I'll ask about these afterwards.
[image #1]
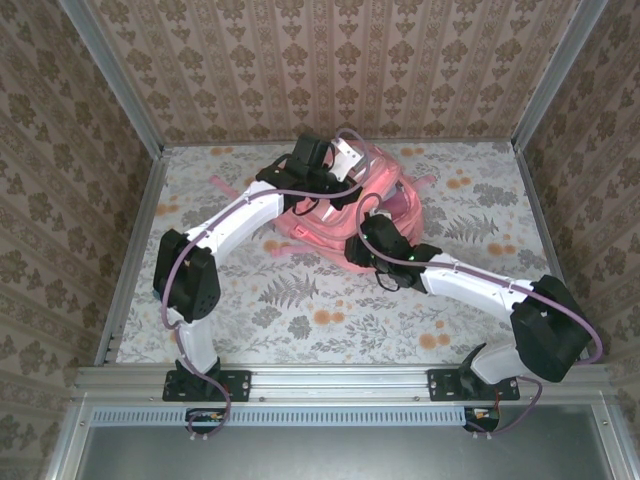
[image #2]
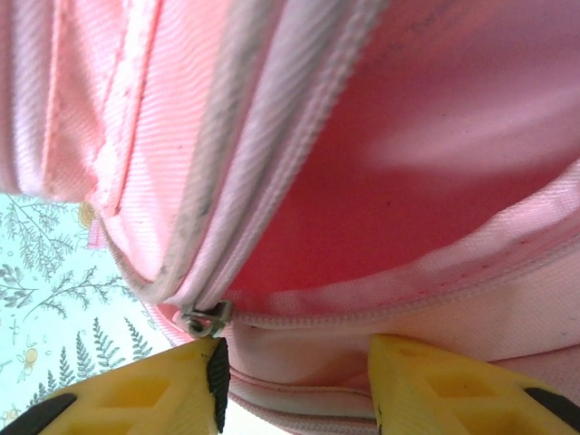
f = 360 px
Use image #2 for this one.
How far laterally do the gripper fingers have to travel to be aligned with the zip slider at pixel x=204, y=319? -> left 0.9 inches
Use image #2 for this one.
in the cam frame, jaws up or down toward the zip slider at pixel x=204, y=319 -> up
